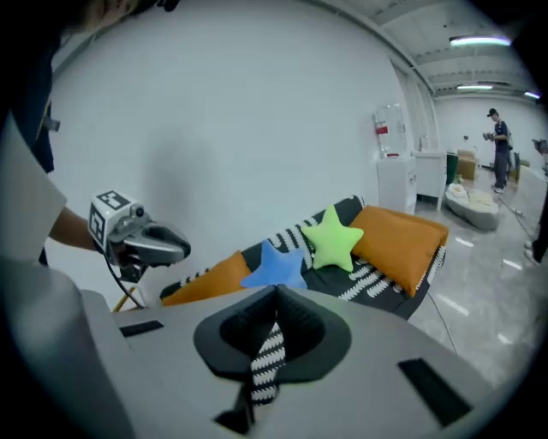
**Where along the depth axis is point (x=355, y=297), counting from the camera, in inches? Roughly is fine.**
20 in

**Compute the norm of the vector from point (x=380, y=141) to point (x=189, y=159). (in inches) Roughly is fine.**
57 in

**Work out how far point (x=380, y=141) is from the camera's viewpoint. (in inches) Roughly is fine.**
33 in

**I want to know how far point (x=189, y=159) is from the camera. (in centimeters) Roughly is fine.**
53 cm

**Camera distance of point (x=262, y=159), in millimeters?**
645 mm

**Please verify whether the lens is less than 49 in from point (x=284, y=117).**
Yes

